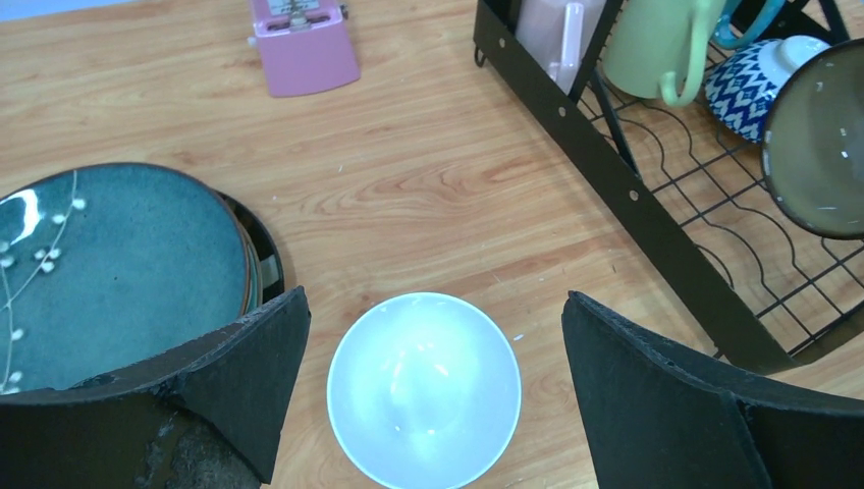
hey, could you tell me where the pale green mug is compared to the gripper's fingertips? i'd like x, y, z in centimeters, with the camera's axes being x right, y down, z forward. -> (19.2, -19.0, 23.7)
